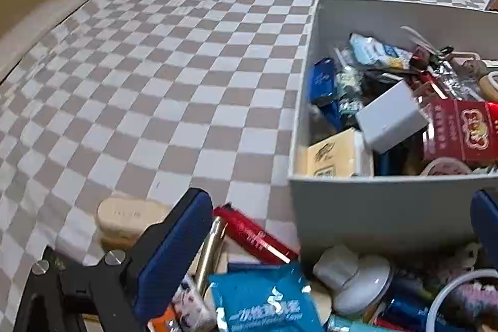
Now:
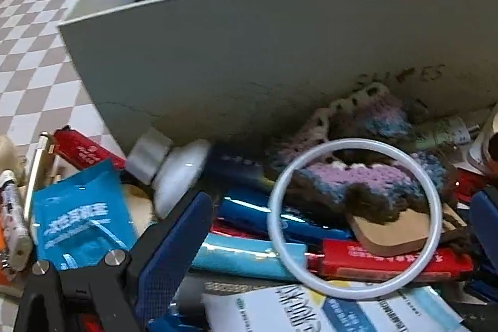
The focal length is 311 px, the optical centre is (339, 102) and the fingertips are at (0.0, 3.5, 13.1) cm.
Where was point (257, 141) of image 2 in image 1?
[419, 260]
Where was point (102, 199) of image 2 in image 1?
[293, 296]
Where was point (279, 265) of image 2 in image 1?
out of view
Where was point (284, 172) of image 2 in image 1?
[442, 291]
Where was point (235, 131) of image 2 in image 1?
[402, 249]
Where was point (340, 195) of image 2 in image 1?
[477, 311]
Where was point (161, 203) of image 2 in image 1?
[344, 304]
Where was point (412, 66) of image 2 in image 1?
out of view
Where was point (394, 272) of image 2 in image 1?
out of view
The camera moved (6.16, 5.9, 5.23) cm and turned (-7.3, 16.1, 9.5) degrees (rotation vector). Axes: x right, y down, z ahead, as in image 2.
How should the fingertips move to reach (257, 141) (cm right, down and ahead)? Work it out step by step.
In image 1: (419, 260)
Lens distortion: too large to triangulate
Estimated depth ~ 17.5 cm
Right of the camera ~ -4.8 cm
Down from the camera ~ 2.3 cm
Offset = (right, down, depth) - fingertips = (-4.8, 2.3, 17.5) - (0.0, 3.5, 13.1) = (-4.8, -1.2, 4.4) cm
Between the fingers? no
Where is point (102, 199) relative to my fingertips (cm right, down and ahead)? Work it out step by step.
In image 1: (293, 296)
Lens distortion: too large to triangulate
Estimated depth ~ 11.6 cm
Right of the camera ~ -11.8 cm
Down from the camera ~ 4.8 cm
Offset = (right, down, depth) - fingertips = (-11.8, 4.8, 11.6) - (0.0, 3.5, 13.1) = (-11.8, 1.3, -1.5) cm
Between the fingers? no
